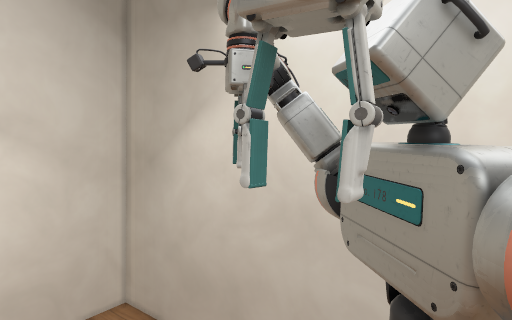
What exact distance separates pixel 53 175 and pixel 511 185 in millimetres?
2351

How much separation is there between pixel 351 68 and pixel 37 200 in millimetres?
2323

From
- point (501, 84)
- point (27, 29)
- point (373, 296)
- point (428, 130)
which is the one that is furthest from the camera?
point (27, 29)

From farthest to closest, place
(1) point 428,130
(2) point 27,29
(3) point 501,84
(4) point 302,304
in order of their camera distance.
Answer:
(2) point 27,29 → (4) point 302,304 → (3) point 501,84 → (1) point 428,130

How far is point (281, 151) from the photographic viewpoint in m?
1.699

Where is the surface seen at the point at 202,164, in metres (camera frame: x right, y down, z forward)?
(-0.330, 0.028, 2.036)

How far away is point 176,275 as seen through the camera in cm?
222.0

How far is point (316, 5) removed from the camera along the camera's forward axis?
225mm

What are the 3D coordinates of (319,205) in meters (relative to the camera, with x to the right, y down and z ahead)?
(0.305, 0.218, 1.586)

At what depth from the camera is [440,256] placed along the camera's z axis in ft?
1.488

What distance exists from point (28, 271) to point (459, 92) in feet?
7.930

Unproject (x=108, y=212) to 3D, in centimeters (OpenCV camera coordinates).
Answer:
(-108.3, 38.6, 242.5)

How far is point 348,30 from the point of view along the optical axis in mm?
225

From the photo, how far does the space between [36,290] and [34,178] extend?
2.318 feet

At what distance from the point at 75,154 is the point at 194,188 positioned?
855 mm

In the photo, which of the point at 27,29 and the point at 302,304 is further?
the point at 27,29

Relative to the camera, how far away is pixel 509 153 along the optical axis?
1.403ft

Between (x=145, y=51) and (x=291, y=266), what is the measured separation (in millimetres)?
1740

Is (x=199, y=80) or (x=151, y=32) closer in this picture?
(x=199, y=80)

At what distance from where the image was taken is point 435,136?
0.565m

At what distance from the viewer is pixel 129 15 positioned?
241.4cm

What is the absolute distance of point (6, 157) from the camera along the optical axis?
189.6 cm

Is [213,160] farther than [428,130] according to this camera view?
Yes
